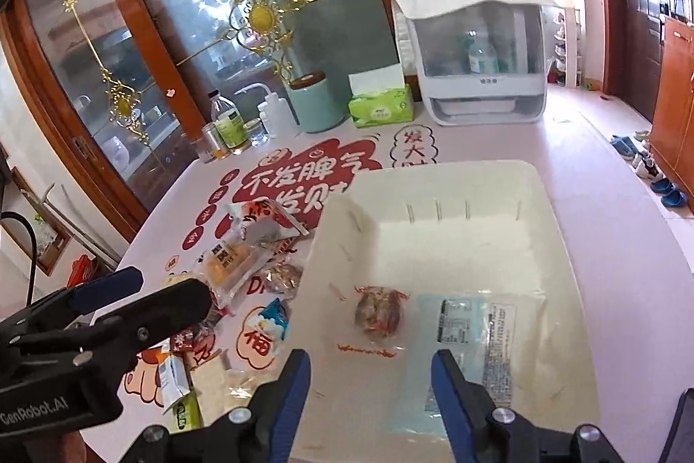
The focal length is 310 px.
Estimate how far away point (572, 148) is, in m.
0.430
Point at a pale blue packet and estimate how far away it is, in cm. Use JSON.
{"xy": [462, 333], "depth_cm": 26.5}
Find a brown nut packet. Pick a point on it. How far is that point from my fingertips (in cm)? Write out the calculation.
Where the fingertips would meet: pixel (372, 360), depth ≈ 12.9 cm
Brown nut packet: pixel (378, 315), depth ≈ 30.1 cm
Ahead = object depth - fingertip depth = 30.1 - 12.9 = 17.2 cm
Right of the fingertips ≈ 0.7 cm
Down from the fingertips ≈ 0.2 cm
Straight-line distance = √(ahead² + right² + down²) = √(17.2² + 0.7² + 0.2²) = 17.2 cm
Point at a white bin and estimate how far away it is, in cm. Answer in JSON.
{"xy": [559, 253], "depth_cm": 23.5}
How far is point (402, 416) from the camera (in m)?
0.243
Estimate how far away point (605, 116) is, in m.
1.660
